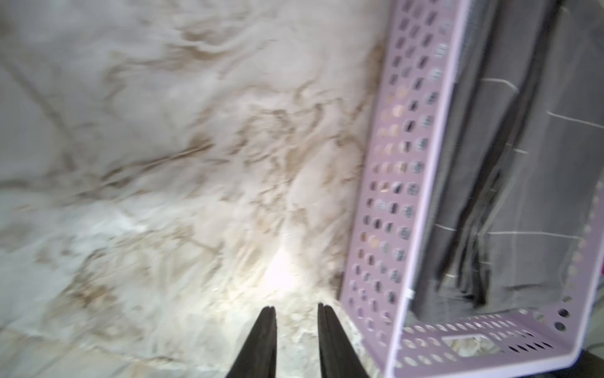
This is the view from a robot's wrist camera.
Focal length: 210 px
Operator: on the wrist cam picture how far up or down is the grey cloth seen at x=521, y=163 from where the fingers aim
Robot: 33 mm up
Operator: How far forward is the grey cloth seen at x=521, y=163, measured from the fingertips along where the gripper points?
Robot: 95 mm
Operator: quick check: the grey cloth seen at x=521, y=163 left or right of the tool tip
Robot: right
